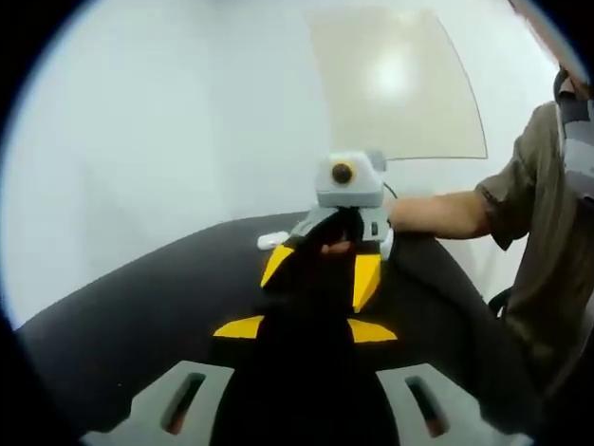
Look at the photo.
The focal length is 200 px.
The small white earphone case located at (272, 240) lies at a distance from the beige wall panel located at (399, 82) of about 666 mm.
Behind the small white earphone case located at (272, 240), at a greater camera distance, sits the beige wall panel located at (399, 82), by 160 mm.
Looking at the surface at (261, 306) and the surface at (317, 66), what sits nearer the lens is the surface at (261, 306).
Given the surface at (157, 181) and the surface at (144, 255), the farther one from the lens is the surface at (157, 181).
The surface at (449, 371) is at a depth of 63 mm.
